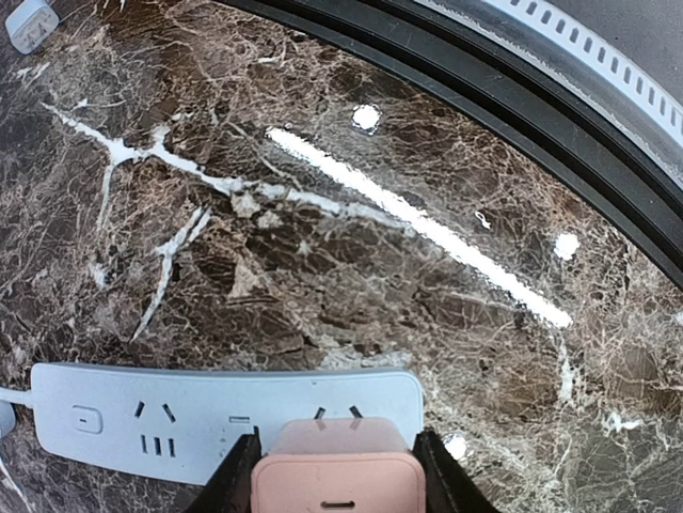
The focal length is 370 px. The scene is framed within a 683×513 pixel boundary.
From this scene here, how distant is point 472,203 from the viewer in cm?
15.6

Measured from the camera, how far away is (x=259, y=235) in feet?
0.52

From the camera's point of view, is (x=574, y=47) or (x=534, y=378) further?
(x=574, y=47)

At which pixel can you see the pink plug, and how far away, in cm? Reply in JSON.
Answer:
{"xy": [338, 475], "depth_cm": 7.4}

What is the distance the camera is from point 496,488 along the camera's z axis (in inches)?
5.22

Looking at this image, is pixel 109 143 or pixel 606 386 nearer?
pixel 606 386

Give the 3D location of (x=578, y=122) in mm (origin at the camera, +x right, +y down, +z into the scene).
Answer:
(135, -74, 160)

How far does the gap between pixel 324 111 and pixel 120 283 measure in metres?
0.13

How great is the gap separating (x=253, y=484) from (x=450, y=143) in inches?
6.18

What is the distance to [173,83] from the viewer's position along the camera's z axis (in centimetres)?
17.6

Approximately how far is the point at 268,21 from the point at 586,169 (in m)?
0.19

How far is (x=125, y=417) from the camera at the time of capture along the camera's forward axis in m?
0.12

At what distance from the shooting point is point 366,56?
172 millimetres

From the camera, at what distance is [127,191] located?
0.544 feet

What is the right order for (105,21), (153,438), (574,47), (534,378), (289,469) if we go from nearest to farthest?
(289,469), (153,438), (534,378), (574,47), (105,21)

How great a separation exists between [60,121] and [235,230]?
0.15 metres

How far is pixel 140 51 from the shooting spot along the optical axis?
18.3 cm

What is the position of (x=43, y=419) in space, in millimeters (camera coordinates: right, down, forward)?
(-134, 75, 121)
